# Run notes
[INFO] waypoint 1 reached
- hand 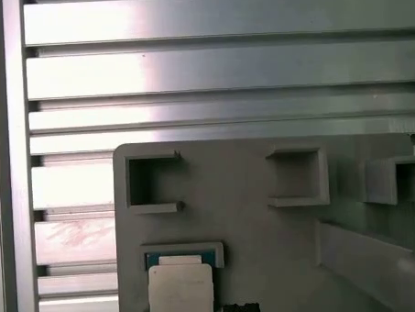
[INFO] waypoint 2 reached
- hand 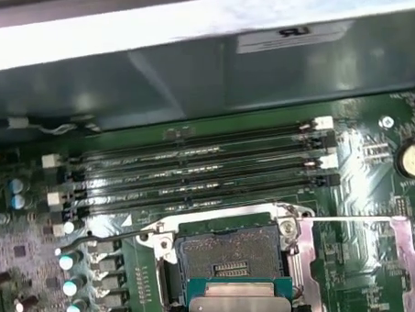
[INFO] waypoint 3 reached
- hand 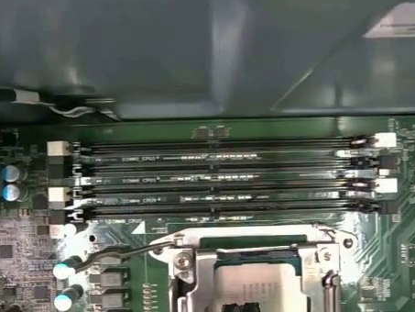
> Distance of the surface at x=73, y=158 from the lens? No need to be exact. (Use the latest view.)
Approximately 17 cm.
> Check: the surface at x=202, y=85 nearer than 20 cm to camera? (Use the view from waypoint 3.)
Yes.
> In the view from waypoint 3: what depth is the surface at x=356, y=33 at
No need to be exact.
Approximately 8 cm.
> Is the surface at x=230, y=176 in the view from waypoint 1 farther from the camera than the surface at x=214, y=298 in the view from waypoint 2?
Yes.
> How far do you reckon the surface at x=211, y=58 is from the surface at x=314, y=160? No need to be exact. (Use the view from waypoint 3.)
Approximately 10 cm.
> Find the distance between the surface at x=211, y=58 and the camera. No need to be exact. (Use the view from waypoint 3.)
Approximately 10 cm.
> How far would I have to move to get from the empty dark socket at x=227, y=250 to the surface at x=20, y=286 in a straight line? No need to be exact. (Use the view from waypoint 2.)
Approximately 13 cm.
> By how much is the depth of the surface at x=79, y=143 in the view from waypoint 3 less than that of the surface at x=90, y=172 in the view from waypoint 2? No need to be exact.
4 cm.
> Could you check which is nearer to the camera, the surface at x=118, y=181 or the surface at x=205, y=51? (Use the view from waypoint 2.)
The surface at x=205, y=51.
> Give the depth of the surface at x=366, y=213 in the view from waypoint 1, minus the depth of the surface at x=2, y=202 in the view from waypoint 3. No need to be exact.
8 cm.
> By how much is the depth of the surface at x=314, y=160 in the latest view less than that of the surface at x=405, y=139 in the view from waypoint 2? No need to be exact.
3 cm.
